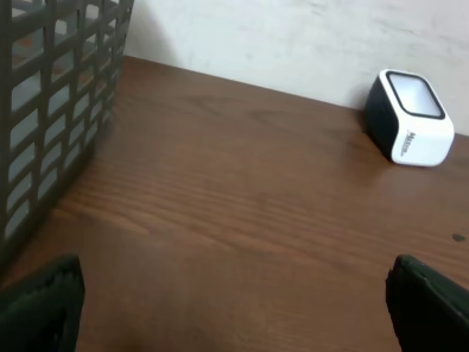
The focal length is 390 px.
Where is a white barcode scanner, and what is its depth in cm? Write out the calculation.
Position in the image: (411, 127)
Edges: (365, 110), (452, 128)
Size in the image = √((452 - 365)² + (128 - 110)²) = 89 px
Actual size ≈ 11.7 cm
Depth = focal length × actual size / size in the image = 390 × 11.7 / 89 = 51.3 cm
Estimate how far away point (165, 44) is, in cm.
60.1
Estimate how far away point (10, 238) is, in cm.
24.0
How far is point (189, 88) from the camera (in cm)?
56.4
